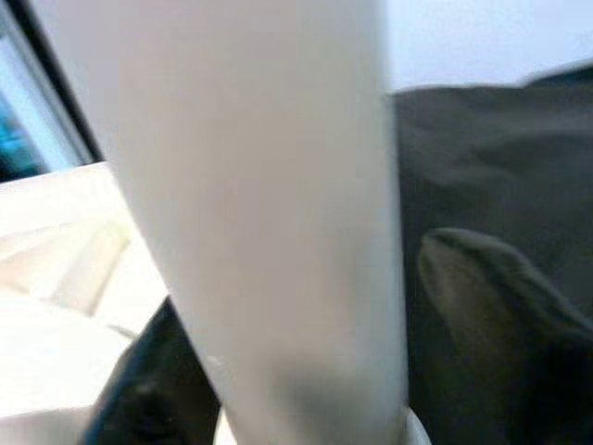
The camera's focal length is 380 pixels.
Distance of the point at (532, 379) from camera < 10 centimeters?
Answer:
Yep.
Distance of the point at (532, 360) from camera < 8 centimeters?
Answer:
Yep.
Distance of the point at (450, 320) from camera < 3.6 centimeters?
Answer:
Nope.
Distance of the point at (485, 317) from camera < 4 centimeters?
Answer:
Nope.
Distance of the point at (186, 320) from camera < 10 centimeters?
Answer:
Yep.
